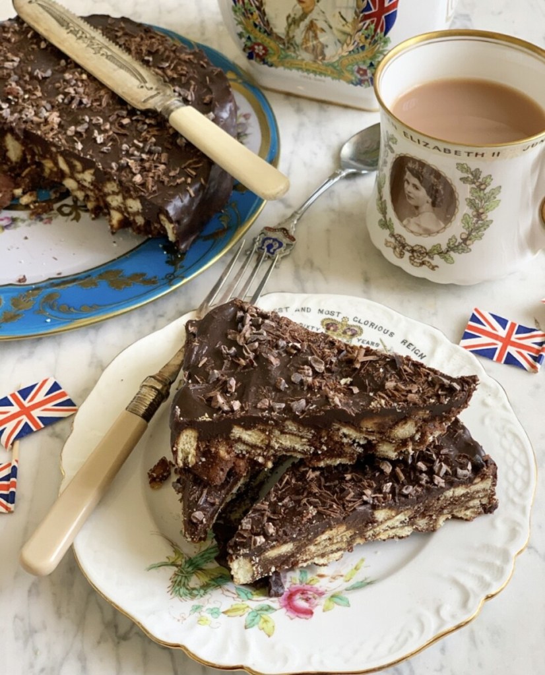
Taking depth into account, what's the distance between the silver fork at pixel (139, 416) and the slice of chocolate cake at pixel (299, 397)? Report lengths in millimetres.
~67 millimetres

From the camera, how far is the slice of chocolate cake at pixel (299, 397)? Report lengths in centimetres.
~43.1 centimetres

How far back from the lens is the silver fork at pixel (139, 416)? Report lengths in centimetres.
~45.3 centimetres

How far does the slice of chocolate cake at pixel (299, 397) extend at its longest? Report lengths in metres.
~0.110 metres

